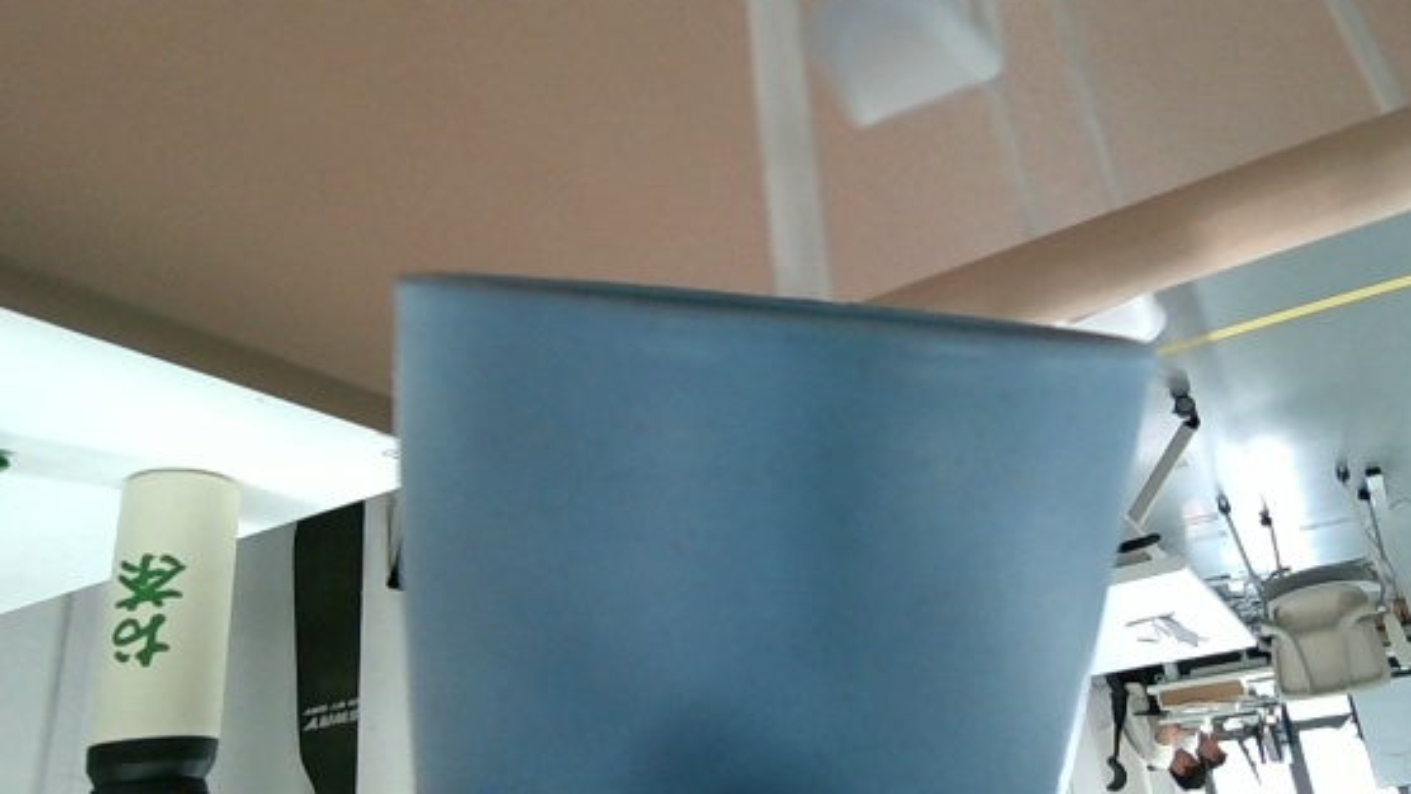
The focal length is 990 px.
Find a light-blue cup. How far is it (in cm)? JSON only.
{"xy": [747, 658], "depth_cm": 8.0}
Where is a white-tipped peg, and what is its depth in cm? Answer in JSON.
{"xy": [902, 39], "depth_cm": 11.9}
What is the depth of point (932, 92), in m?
0.13
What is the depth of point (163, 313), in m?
0.45
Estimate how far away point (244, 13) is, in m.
0.30
